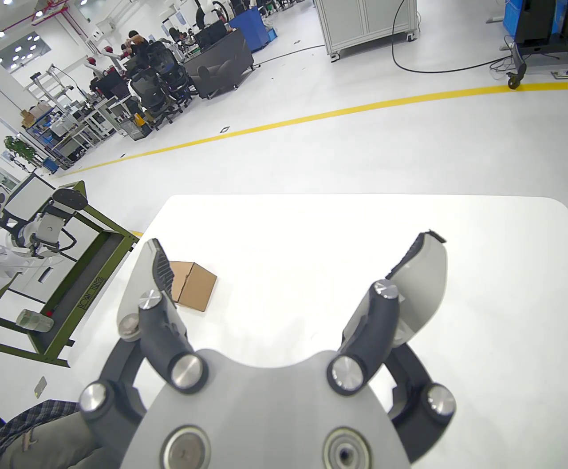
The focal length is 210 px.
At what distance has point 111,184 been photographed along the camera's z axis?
11.426 feet

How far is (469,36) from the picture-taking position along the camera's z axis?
173.2cm

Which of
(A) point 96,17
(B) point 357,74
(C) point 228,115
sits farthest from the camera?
(A) point 96,17

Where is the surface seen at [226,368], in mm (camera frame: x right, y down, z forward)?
(-13, 38, 58)

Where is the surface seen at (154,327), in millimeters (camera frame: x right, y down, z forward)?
(-41, 34, 73)

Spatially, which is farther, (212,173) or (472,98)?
(212,173)

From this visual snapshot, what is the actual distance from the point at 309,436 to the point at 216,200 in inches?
26.31

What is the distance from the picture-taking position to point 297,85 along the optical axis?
8.731 feet

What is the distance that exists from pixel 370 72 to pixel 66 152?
6.23m

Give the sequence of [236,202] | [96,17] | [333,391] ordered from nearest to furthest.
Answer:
[333,391], [236,202], [96,17]

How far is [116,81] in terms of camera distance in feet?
11.87

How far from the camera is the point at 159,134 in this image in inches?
159.21

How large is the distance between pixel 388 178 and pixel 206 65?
12.103 feet

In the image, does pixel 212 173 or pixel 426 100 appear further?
pixel 212 173

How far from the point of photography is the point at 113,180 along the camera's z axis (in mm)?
3527

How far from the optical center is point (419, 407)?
2.45 inches

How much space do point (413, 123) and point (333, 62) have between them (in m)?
1.92

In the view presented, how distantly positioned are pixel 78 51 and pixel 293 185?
7.24 m

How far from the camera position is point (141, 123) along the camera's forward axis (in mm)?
3989

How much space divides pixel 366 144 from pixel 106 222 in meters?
1.64

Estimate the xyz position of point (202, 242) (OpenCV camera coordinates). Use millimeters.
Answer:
(-197, 36, 589)

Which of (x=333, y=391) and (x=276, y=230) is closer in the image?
(x=333, y=391)

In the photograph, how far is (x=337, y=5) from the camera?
2.23m
